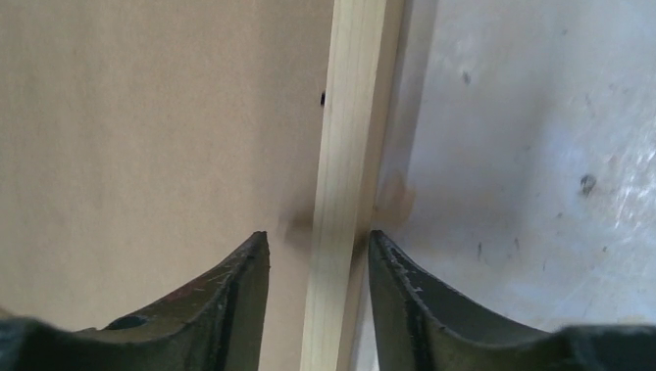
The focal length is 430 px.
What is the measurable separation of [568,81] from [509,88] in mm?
14

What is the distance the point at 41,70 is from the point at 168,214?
9.8 centimetres

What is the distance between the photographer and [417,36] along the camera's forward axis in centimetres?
12.3

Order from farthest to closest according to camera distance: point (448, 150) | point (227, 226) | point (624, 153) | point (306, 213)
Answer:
point (227, 226) > point (306, 213) > point (448, 150) > point (624, 153)

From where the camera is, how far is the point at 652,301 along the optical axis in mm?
117

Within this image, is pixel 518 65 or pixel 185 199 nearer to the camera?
pixel 518 65

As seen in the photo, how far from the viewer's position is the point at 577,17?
105 mm

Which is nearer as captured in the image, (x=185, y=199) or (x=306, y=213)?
(x=306, y=213)

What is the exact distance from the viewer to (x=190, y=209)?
0.186 meters

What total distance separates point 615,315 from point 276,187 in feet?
0.383

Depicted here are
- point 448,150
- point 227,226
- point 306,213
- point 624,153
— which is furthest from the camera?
point 227,226

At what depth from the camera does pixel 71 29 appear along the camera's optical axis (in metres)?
0.187

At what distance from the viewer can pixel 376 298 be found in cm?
12.0

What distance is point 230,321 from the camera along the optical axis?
0.269ft

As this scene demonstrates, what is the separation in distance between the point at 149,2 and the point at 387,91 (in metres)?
0.102

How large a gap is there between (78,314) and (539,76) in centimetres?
27.9

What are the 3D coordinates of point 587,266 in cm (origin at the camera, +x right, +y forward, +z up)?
(7.6, 12.2, -2.4)

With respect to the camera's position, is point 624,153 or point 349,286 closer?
point 624,153

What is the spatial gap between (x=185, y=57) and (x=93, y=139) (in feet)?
0.249

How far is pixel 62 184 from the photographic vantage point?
8.89 inches

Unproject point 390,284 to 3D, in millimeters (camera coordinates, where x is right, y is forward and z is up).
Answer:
(15, 99, -23)

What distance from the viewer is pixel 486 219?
0.131 m

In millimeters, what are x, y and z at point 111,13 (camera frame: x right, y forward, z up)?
(-89, 173, 71)
